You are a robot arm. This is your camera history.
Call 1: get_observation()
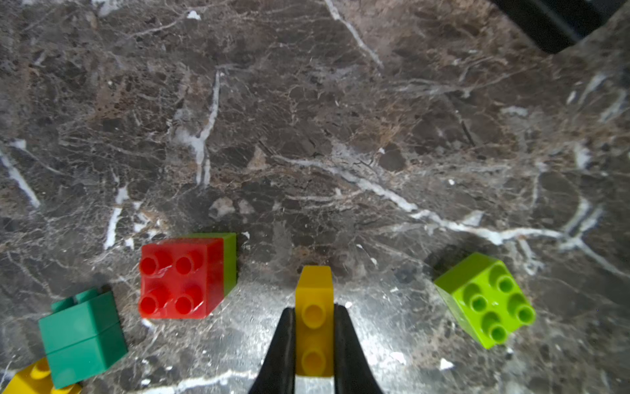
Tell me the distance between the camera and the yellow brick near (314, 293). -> Depth: 0.079 m.
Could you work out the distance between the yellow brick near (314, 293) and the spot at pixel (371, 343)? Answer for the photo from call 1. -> About 0.085 m apart.
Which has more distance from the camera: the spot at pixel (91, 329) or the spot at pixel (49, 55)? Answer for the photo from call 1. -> the spot at pixel (49, 55)
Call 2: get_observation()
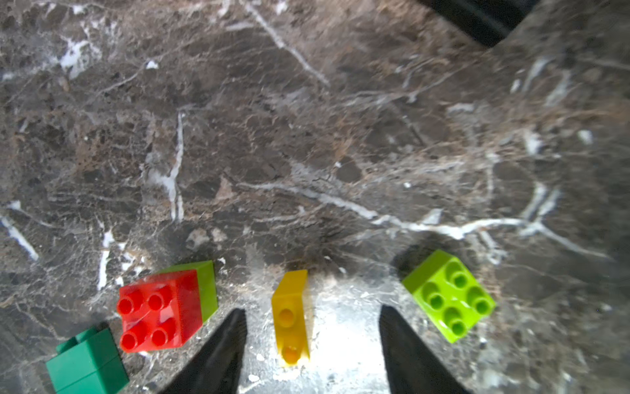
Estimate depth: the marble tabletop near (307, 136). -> Estimated at 0.150 m.
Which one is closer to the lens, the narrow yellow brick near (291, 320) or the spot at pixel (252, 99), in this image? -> The narrow yellow brick near (291, 320), by the look of it.
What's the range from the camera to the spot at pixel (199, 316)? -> 0.129 m or so.
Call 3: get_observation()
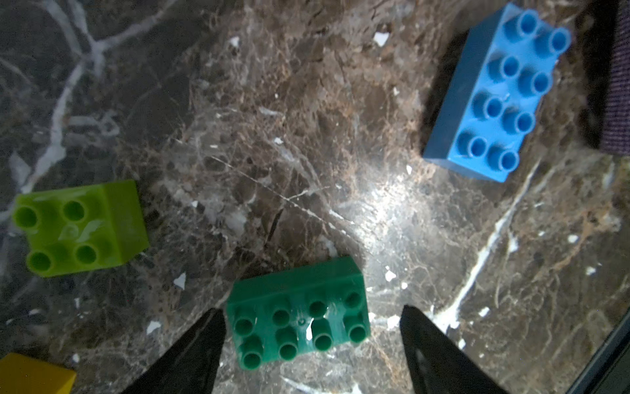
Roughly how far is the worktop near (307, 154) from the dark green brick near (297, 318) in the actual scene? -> 0.073 m or so.
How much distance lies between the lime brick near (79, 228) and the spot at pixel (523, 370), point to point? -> Estimated: 0.258 m.
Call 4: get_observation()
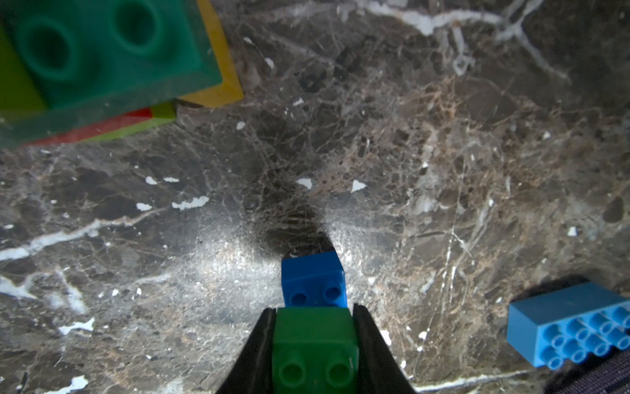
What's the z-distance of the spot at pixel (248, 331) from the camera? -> Somewhere near 0.134 m.
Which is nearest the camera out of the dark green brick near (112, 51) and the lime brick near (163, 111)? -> The dark green brick is closer to the camera.
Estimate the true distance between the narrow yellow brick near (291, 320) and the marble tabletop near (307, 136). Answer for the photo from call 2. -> Around 0.103 m.
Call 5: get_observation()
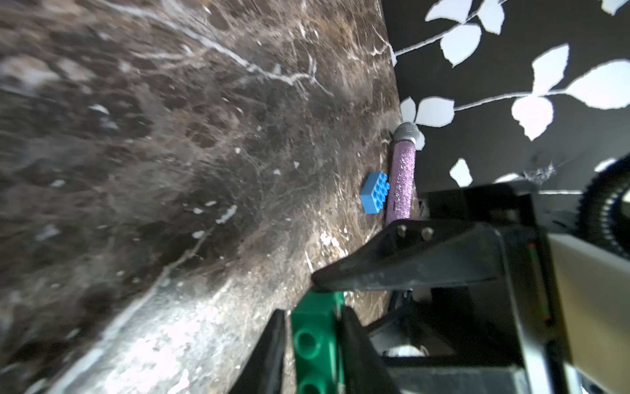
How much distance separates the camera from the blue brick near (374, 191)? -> Looks like 0.319 m.
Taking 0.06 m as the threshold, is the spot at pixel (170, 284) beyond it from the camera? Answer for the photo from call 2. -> Yes.
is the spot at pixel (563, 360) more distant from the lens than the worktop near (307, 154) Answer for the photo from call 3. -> Yes.
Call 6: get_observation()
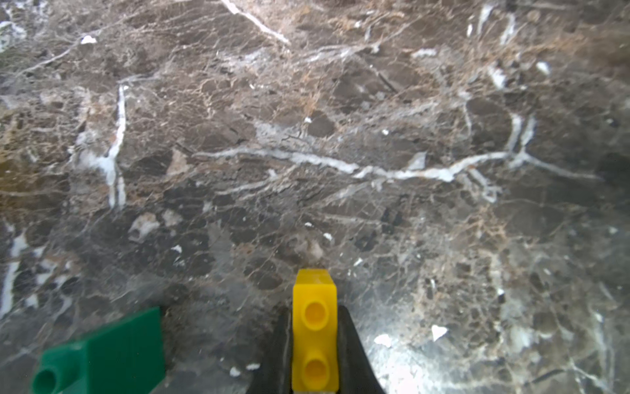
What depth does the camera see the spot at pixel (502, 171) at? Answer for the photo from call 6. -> Estimated at 0.127 m.
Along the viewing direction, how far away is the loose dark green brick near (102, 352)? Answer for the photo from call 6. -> It's about 0.081 m away.
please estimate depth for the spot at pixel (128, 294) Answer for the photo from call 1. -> 0.141 m from the camera.
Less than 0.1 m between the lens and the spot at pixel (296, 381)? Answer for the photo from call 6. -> Yes.
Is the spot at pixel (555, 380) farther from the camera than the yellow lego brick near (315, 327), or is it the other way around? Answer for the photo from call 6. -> It would be the spot at pixel (555, 380).
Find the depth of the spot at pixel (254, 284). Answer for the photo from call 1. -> It's about 0.139 m away.
